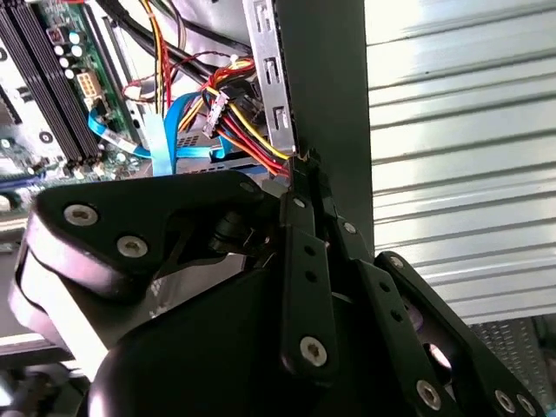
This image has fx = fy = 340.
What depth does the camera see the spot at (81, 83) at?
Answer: About 289 mm from the camera.
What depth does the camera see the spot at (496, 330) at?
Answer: About 521 mm from the camera.
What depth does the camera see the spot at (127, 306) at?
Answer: About 72 mm from the camera.
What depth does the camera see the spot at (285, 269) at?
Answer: About 83 mm from the camera.
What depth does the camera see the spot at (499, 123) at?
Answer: About 347 mm from the camera.
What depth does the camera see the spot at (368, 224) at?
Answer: About 195 mm from the camera.
